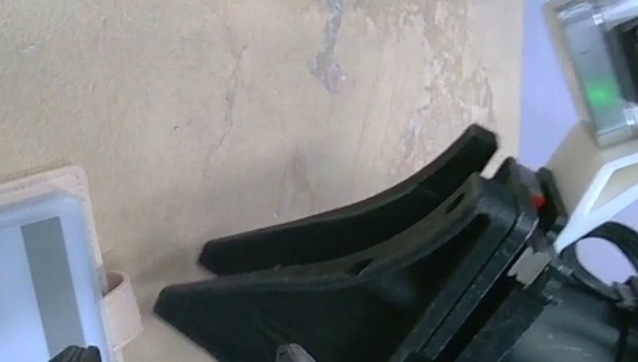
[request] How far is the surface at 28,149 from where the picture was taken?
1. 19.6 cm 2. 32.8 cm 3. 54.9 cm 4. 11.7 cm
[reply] 1
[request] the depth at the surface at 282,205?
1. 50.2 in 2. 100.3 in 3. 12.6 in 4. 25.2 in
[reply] 3
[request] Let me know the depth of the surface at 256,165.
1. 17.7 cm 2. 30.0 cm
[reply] 2
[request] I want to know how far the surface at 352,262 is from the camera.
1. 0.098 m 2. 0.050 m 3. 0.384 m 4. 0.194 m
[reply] 4
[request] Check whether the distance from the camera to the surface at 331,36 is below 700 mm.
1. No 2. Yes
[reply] 2
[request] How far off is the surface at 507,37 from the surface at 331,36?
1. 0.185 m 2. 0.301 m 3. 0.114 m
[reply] 2
